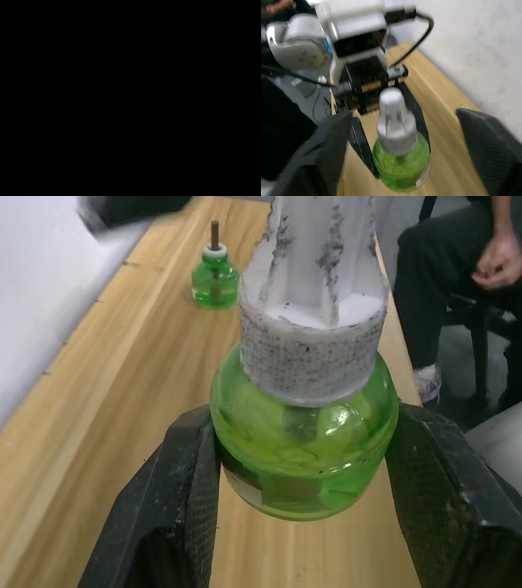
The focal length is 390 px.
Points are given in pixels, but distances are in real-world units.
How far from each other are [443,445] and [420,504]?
13mm

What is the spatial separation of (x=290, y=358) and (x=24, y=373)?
0.941 feet

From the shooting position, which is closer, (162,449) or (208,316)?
(162,449)

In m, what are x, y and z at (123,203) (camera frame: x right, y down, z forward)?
(-0.028, -0.039, 0.079)

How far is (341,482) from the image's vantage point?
0.078m

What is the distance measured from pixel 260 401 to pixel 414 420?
0.104ft

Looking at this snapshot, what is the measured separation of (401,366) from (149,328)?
21.7 cm

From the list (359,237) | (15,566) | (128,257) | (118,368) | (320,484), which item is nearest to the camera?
(359,237)

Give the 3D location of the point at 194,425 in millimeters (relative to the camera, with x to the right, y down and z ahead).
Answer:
(-13, 7, 79)

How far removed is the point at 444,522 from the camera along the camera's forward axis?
0.212 feet

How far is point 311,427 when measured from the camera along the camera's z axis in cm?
7.0

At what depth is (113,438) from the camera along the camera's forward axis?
0.250m

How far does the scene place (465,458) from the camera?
0.066 m

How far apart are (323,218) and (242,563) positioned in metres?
0.186

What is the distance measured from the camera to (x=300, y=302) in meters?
0.058

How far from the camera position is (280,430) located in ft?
0.232

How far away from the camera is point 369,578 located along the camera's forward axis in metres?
0.197

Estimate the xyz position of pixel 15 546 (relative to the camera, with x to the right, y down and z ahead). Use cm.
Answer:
(-12.7, 8.0, 20.1)

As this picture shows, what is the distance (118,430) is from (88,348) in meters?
0.094

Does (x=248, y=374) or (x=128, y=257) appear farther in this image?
(x=128, y=257)

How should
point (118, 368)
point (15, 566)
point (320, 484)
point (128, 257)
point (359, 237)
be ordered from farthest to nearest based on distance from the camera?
point (128, 257) → point (118, 368) → point (15, 566) → point (320, 484) → point (359, 237)

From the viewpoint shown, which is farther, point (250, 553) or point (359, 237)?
point (250, 553)

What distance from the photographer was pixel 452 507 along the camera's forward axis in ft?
0.203
